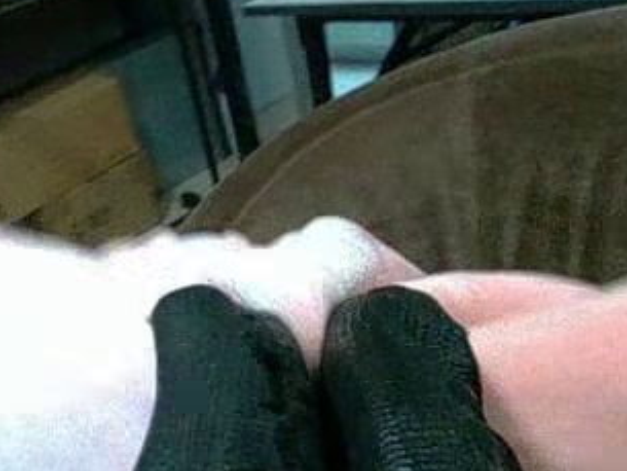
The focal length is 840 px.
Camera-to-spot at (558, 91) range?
roughly 68.6 centimetres
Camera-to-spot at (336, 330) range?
roughly 8.7 centimetres
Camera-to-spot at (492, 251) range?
roughly 70.5 centimetres
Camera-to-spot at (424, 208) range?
roughly 71.8 centimetres
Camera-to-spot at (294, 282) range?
roughly 9.9 centimetres
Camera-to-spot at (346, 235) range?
roughly 10.9 centimetres
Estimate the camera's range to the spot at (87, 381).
roughly 9.7 centimetres
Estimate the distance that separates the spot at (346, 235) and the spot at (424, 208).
roughly 61.6 centimetres
